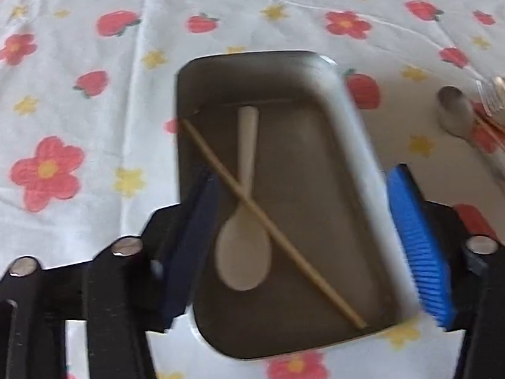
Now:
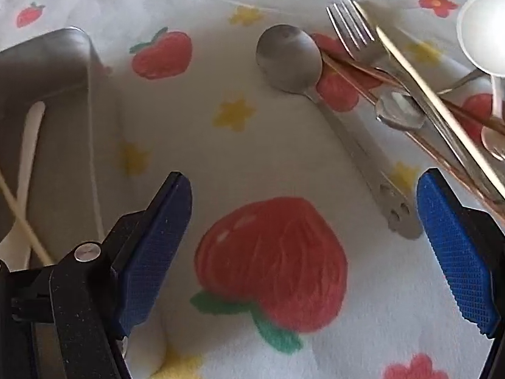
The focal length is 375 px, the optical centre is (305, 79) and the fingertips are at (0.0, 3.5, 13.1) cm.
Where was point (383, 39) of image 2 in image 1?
out of view
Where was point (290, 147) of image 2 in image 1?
[462, 172]
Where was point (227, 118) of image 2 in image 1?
[416, 147]
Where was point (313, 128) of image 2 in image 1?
[473, 161]
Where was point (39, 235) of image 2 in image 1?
[274, 222]
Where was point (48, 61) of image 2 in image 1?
[272, 74]
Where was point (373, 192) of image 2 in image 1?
out of view
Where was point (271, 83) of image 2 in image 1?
[444, 127]
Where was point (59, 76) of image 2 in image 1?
[276, 89]
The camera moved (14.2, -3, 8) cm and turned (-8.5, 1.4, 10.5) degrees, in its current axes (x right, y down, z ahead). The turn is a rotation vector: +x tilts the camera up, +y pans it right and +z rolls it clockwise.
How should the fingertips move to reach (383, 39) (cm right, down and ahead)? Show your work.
Same point in image 1: out of view, so can't triangulate
Estimated depth ≈ 27.1 cm
Right of the camera ≈ 5.8 cm
Down from the camera ≈ -3.0 cm
From the fingertips = (right, down, depth) − fingertips = (5.8, -3.0, 27.1) − (0.0, 3.5, 13.1) = (5.8, -6.5, 14.0) cm
Would closing now pinch that exact spot? no
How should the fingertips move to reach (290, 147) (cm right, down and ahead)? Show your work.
Same point in image 1: (462, 172)
Lens distortion: too large to triangulate
Estimated depth ≈ 22.1 cm
Right of the camera = (x − centre x) × depth ÷ focal length = (290 − 305) × 22.1 ÷ 375 = -0.9 cm
Down from the camera = (y − centre y) × depth ÷ focal length = (147 − 79) × 22.1 ÷ 375 = 4.0 cm
From the fingertips = (right, down, depth) − fingertips = (-0.9, 4.0, 22.1) − (0.0, 3.5, 13.1) = (-0.9, 0.5, 9.0) cm
Would closing now pinch that exact spot? no
